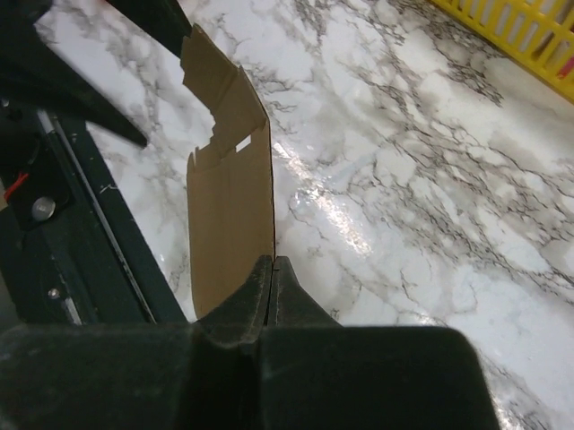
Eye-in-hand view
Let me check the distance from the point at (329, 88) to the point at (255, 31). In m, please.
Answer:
0.125 m
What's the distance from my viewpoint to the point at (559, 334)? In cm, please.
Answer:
28.6 cm
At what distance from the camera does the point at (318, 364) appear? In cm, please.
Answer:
3.2 cm
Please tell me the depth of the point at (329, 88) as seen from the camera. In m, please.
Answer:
0.384 m
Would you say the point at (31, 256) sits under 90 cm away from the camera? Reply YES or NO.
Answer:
YES
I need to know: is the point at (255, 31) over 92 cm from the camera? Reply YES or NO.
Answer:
NO
